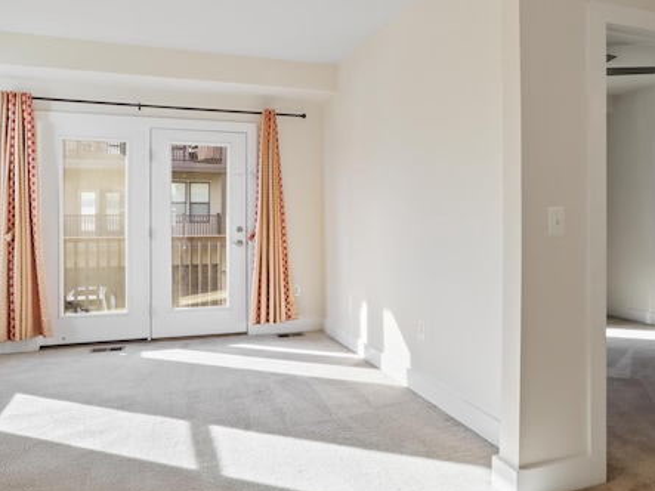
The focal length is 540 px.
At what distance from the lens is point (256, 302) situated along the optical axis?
208 inches

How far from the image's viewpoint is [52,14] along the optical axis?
389cm

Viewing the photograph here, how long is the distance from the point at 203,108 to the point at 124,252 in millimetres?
1557

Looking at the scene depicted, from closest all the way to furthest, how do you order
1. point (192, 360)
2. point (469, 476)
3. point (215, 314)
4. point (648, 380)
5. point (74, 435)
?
1. point (469, 476)
2. point (74, 435)
3. point (648, 380)
4. point (192, 360)
5. point (215, 314)

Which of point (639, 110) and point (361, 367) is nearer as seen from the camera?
point (361, 367)

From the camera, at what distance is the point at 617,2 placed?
2281 mm

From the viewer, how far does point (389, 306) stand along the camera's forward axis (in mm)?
4037

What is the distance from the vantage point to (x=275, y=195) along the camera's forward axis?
17.4ft

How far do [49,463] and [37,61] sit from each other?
10.4 ft

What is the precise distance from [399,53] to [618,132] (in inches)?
153

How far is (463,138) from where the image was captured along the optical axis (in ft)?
9.82

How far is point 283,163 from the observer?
5.44m

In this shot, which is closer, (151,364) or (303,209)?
(151,364)

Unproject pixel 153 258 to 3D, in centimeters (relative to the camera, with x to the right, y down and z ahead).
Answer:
(-165, 12, 519)

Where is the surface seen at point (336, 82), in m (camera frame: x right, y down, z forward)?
(0.09, -1.56, 5.07)

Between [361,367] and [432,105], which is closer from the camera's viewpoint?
[432,105]

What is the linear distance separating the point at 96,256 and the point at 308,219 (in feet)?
6.65

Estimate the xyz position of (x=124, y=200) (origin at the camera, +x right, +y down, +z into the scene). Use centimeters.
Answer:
(-189, -43, 512)

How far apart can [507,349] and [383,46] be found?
8.68 feet

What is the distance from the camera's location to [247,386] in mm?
3730

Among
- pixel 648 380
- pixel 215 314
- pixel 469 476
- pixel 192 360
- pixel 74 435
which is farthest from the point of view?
pixel 215 314

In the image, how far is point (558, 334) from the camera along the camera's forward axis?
2.23 metres

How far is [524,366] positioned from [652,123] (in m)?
4.94
